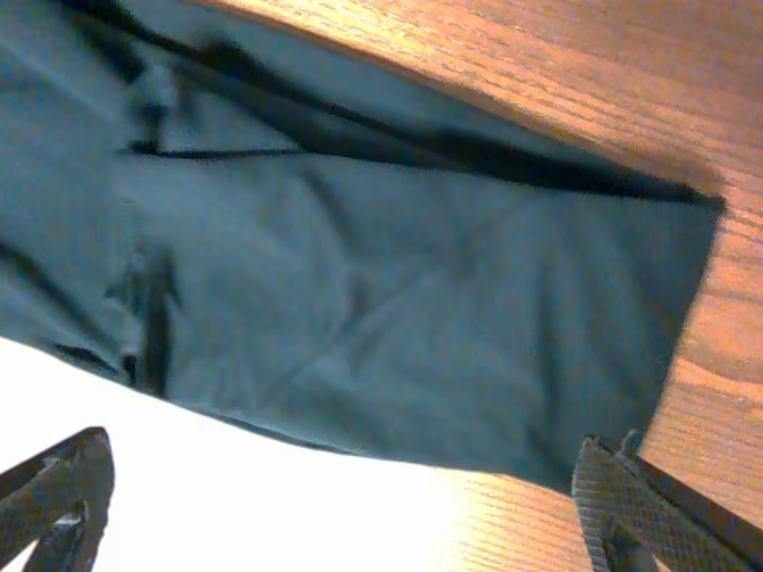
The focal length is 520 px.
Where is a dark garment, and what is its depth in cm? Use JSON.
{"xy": [175, 196], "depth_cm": 24.6}
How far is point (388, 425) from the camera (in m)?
0.265
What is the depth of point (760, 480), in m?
0.260
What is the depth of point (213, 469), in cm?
28.1
